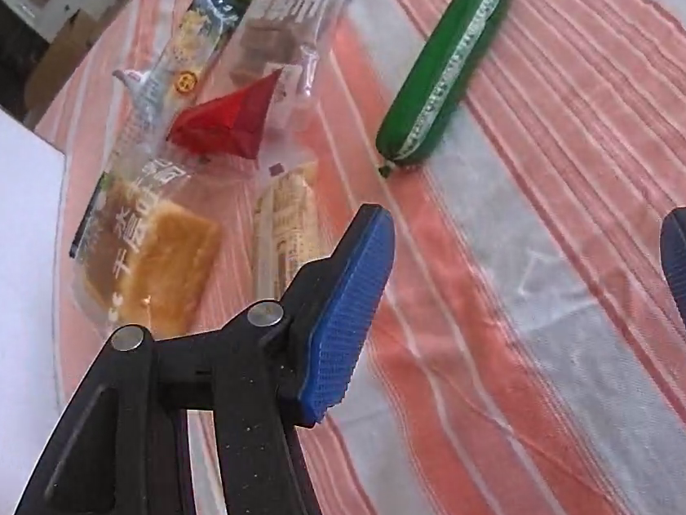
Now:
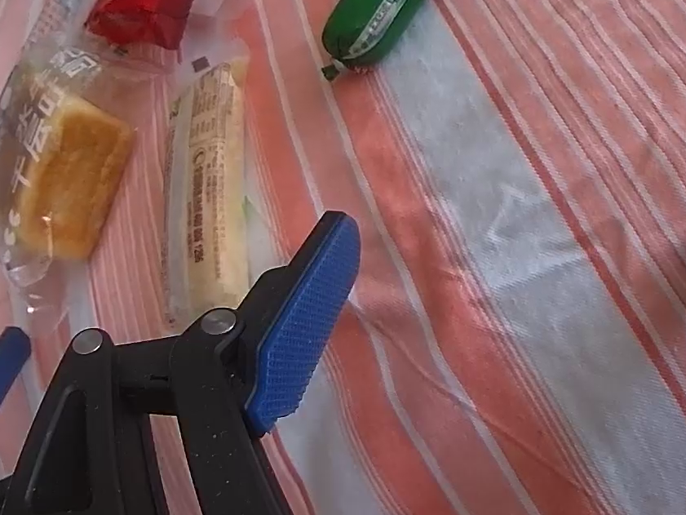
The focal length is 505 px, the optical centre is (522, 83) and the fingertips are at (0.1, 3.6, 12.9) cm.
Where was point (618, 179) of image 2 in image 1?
[621, 236]
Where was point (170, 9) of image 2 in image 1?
[246, 124]
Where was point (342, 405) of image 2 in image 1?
[404, 433]
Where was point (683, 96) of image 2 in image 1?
[672, 162]
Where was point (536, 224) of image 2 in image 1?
[556, 278]
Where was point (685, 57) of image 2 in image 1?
[672, 128]
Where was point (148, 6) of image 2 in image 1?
[227, 123]
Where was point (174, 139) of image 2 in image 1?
[258, 232]
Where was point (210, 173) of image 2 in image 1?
[292, 257]
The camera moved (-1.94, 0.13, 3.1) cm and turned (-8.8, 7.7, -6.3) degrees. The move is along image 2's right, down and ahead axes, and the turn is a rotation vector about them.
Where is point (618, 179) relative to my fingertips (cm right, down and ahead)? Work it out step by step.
Match in image 1: (621, 236)
Lens distortion: small
With the camera's turn undone = (621, 236) rotated by (8.8, -7.7, 6.3) degrees = (537, 159)
Shift in x = 537 - 618 = -81 px
Pixels from centre = 537 - 522 = 15 px
Depth = (focal length × move right - pixels from centre × move ahead) / shift = (505 × (-1.94) - 15 × 3.1) / (-81) = (-979.7 - 46.5) / (-81) = -1026.2 / (-81) = 12.7 cm
Right of the camera = (x - centre x) × depth / focal length = (618 - 522) × 12.7 / 505 = 2.4 cm
Down from the camera = (y - centre y) × depth / focal length = (179 - 83) × 12.7 / 505 = 2.4 cm
From the fingertips = (right, down, depth) - fingertips = (2.4, 2.4, 12.7) - (0.1, 3.6, 12.9) = (2.3, -1.2, -0.2) cm
Between the fingers? maybe
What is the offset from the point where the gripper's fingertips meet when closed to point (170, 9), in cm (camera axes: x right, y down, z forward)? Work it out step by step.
Match in image 1: (246, 124)
Lens distortion: too large to triangulate
Estimated depth ≈ 15.3 cm
Right of the camera ≈ -13.1 cm
Down from the camera ≈ -2.7 cm
From the fingertips = (right, down, depth) - fingertips = (-13.1, -2.7, 15.3) - (0.1, 3.6, 12.9) = (-13.2, -6.3, 2.4) cm
Between the fingers? no
